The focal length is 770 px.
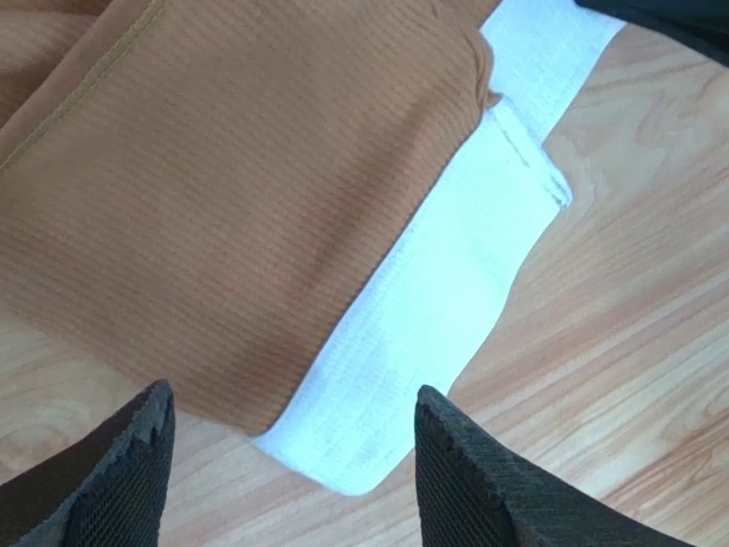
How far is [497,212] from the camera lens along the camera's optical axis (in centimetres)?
20.1

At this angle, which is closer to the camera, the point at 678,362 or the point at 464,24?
the point at 464,24

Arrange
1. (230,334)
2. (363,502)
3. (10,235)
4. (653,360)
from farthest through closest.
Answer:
(653,360)
(363,502)
(230,334)
(10,235)

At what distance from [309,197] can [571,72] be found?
0.297ft

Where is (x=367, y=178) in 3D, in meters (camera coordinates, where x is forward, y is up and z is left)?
(0.181, 0.022, 0.000)

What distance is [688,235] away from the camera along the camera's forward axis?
254mm

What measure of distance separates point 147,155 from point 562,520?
0.108 metres

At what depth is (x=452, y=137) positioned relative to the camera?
7.42 inches

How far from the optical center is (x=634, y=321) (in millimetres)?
247

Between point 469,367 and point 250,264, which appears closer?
point 250,264

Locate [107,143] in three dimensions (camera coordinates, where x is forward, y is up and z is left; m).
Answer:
(0.149, 0.026, 0.051)

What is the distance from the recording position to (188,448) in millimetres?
181

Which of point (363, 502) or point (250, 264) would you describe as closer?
point (250, 264)

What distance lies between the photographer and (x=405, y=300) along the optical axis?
0.189 m

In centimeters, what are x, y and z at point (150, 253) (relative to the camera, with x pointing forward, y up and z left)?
(16.0, 0.4, 4.5)

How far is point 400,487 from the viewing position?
21.2cm

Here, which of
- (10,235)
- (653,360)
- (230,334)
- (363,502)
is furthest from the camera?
(653,360)

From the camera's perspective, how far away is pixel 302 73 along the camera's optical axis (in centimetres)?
16.6

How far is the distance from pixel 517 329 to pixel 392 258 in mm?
58

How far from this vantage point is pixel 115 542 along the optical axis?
9.7 centimetres

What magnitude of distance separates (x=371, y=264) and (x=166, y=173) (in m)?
0.054

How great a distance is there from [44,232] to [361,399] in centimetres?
8.3

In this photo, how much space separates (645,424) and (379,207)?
13.1 cm
